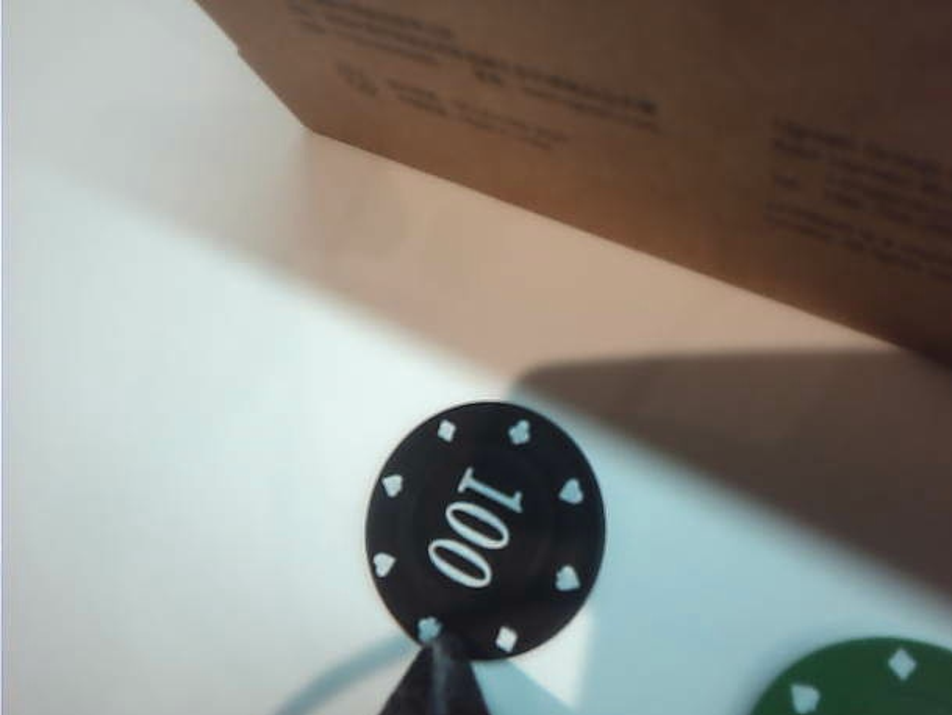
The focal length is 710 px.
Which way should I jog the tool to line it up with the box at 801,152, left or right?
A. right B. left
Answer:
A
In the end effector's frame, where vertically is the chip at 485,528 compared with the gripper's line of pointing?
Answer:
up by 0.7 centimetres
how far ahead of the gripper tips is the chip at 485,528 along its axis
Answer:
1.6 centimetres
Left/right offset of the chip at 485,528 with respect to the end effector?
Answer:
right by 0.5 centimetres
